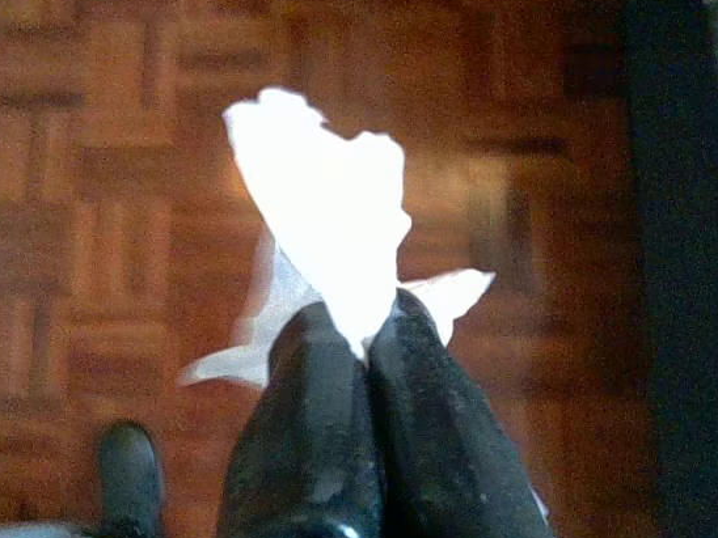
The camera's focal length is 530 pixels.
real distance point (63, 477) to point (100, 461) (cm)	7.2
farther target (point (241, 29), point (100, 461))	point (241, 29)
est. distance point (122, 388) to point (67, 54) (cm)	51.2
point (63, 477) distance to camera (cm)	67.4
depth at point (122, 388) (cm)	68.6
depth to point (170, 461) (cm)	67.2
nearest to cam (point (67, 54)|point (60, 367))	point (60, 367)
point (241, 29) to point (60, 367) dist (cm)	54.3
